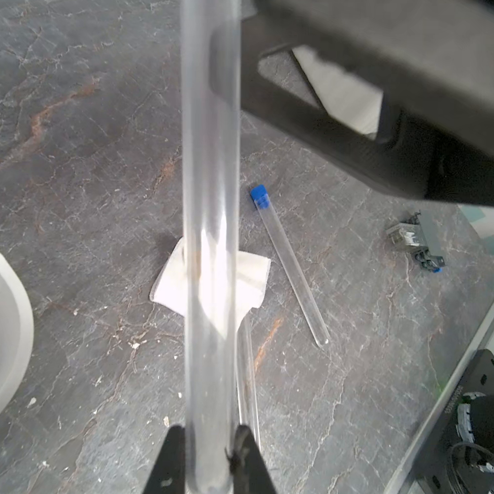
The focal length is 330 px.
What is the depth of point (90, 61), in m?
0.316
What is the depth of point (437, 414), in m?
0.342
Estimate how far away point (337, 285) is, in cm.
34.7
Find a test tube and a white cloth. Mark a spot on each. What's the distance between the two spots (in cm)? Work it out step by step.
Test tube: pixel (259, 194), depth ≈ 33.3 cm
White cloth: pixel (170, 288), depth ≈ 26.7 cm
Gap in the image plane ≈ 11.7 cm
Depth gap = 33.3 − 26.7 = 6.6 cm
Straight-line distance = √(gap in the image plane² + depth gap²) = √(11.7² + 6.6²) = 13.4 cm
